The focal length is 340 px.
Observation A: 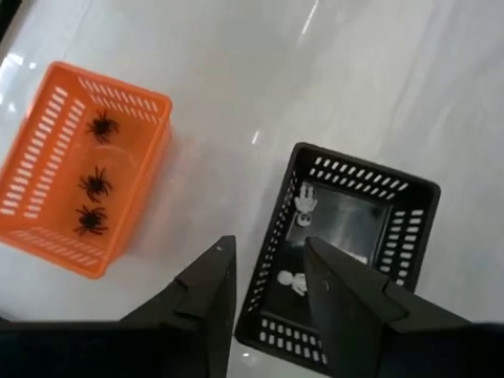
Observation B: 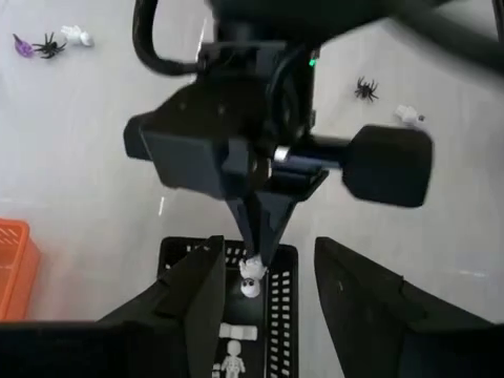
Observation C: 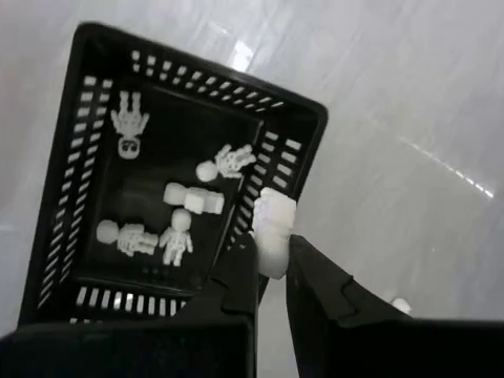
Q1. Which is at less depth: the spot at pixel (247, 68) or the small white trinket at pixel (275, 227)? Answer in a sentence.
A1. That would be the small white trinket at pixel (275, 227).

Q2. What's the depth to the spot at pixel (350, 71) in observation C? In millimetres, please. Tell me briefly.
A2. 213 millimeters.

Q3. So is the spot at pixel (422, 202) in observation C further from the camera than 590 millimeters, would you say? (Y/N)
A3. N

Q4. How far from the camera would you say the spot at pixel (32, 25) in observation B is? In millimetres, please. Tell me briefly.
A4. 377 millimeters or so.

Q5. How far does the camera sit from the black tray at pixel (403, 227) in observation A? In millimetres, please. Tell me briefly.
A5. 273 millimeters from the camera.

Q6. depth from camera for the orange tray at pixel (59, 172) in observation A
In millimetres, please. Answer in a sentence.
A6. I'd estimate 310 millimeters.

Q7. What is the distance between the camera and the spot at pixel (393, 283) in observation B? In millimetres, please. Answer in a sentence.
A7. I'd estimate 75 millimeters.

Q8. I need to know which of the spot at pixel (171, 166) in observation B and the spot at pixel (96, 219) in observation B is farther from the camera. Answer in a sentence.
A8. The spot at pixel (96, 219) in observation B is deeper.

